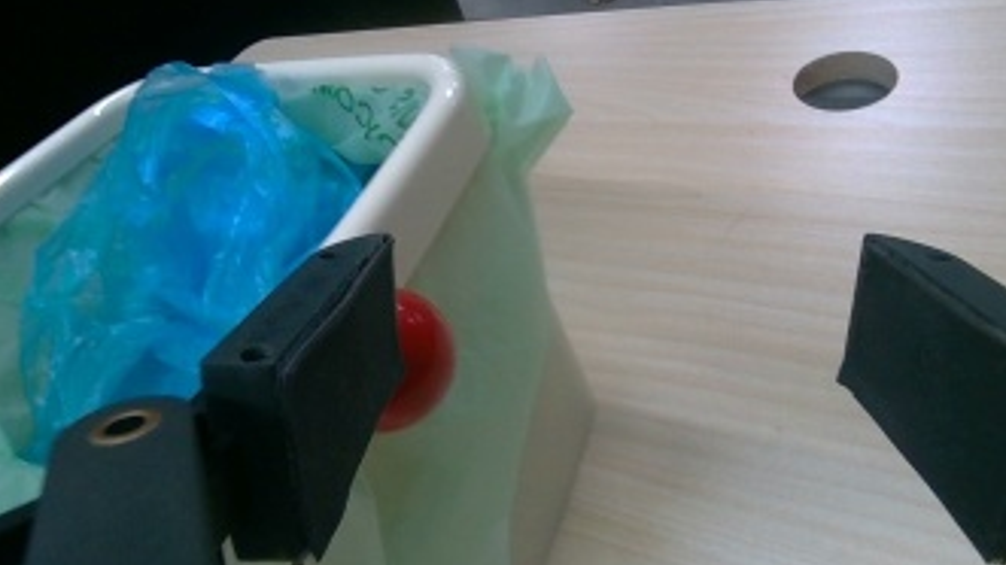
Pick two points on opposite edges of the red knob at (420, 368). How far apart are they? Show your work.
Physical span ≈ 2.0 cm
Edge pixels: (414, 424), (428, 303)
Apparent span = sqrt((428 - 414)^2 + (424 - 303)^2) = 122 px
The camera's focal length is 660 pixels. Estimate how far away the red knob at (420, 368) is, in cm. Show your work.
Depth = focal length * physical span / apparent span = 660 * 2.0 / 122 = 10.8 cm
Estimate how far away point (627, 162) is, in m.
0.347
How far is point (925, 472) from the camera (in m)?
0.081
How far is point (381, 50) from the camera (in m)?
0.533
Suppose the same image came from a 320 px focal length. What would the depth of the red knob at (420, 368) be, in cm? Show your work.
Depth = focal length * physical span / apparent span = 320 * 2.0 / 122 = 5.2 cm
